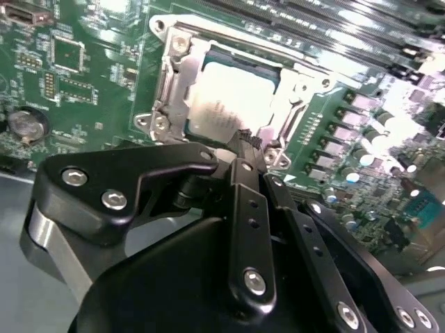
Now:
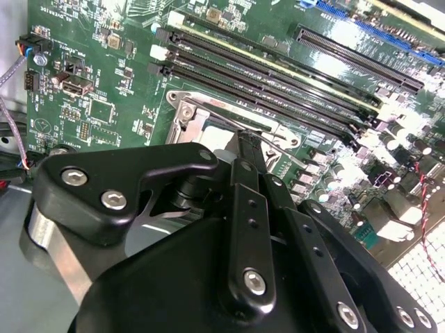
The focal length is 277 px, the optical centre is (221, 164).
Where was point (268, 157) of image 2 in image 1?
[292, 105]
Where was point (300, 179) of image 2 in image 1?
[335, 134]
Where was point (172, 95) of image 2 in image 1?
[159, 23]
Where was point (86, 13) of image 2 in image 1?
out of view
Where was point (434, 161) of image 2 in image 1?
out of view
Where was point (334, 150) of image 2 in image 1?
[379, 92]
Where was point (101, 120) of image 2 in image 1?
[69, 68]
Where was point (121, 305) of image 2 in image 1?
on the gripper
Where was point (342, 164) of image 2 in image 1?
[390, 112]
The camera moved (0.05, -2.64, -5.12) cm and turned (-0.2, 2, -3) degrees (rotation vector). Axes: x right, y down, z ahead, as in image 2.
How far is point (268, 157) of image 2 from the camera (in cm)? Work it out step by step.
Same point in image 1: (292, 105)
Lens distortion: small
Corrected for the turn = (292, 105) rotated by (0.2, -2, 3) degrees = (285, 108)
Shift in y = 108 - 157 = -49 px
Pixels from centre = 108 - 164 = -56 px
Depth = (focal length * move down - pixels from centre * move ahead) / shift = (277 * (-2.64) - (-56) * (-5.12)) / (-49) = (-731.28 - 286.72) / (-49) = -1018 / (-49) = 20.8 cm
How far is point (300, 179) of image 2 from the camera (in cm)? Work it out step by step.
Same point in image 1: (335, 134)
Lens distortion: small
Corrected for the turn = (335, 134) rotated by (0.2, -2, 3) degrees = (325, 139)
Shift in y = 139 - 179 = -40 px
Pixels from centre = 139 - 164 = -25 px
Depth = (focal length * move down - pixels from centre * move ahead) / shift = (277 * (-2.64) - (-25) * (-5.12)) / (-40) = (-731.28 - 128) / (-40) = -859.28 / (-40) = 21.5 cm
